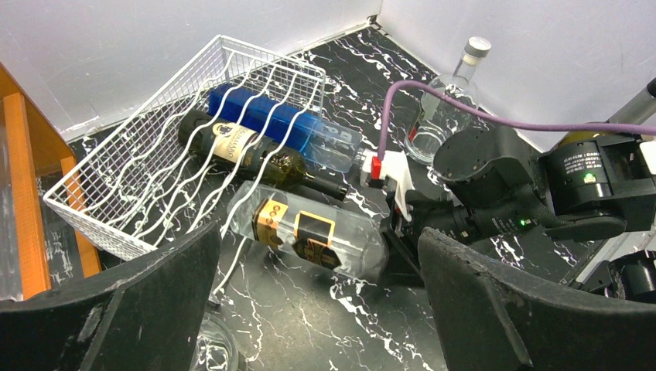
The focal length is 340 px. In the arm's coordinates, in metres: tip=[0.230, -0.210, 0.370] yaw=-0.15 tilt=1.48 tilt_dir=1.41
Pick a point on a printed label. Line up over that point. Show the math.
Printed label: at (582, 163)
Where the gripper would land: (290, 352)
Offset right in the picture ≈ 0.229 m
Offset up in the picture ≈ 0.105 m
Picture right, in the arm's axes = (cos(yaw), sin(yaw)) = (cos(-0.15), sin(-0.15)) = (0.989, -0.149)
Picture up, in the arm's axes = (-sin(yaw), cos(yaw)) = (0.149, 0.989)
Move = offset right × picture right + offset up × picture up = 0.229 × (0.989, -0.149) + 0.105 × (0.149, 0.989) = (0.242, 0.070) m
New position = tip + move = (0.230, -0.210) + (0.242, 0.070) = (0.472, -0.140) m
Length of the move = √(0.242² + 0.070²) = 0.252 m
Lined up already (within 0.02 m)? 0.252 ≥ 0.02, so no
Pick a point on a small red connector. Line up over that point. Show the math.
Small red connector: at (376, 166)
Where the gripper would land: (290, 352)
Offset right in the picture ≈ 0.072 m
Offset up in the picture ≈ 0.141 m
Picture right, in the arm's axes = (cos(yaw), sin(yaw)) = (cos(-0.15), sin(-0.15)) = (0.989, -0.149)
Picture up, in the arm's axes = (-sin(yaw), cos(yaw)) = (0.149, 0.989)
Move = offset right × picture right + offset up × picture up = 0.072 × (0.989, -0.149) + 0.141 × (0.149, 0.989) = (0.092, 0.129) m
New position = tip + move = (0.230, -0.210) + (0.092, 0.129) = (0.322, -0.081) m
Length of the move = √(0.092² + 0.129²) = 0.158 m
Lined up already (within 0.02 m)? 0.158 ≥ 0.02, so no
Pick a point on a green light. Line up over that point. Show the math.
Green light: at (524, 222)
Where the gripper would land: (290, 352)
Offset right in the picture ≈ 0.206 m
Offset up in the picture ≈ 0.081 m
Picture right, in the arm's axes = (cos(yaw), sin(yaw)) = (cos(-0.15), sin(-0.15)) = (0.989, -0.149)
Picture up, in the arm's axes = (-sin(yaw), cos(yaw)) = (0.149, 0.989)
Move = offset right × picture right + offset up × picture up = 0.206 × (0.989, -0.149) + 0.081 × (0.149, 0.989) = (0.216, 0.049) m
New position = tip + move = (0.230, -0.210) + (0.216, 0.049) = (0.446, -0.161) m
Length of the move = √(0.216² + 0.049²) = 0.221 m
Lined up already (within 0.02 m)? 0.221 ≥ 0.02, so no
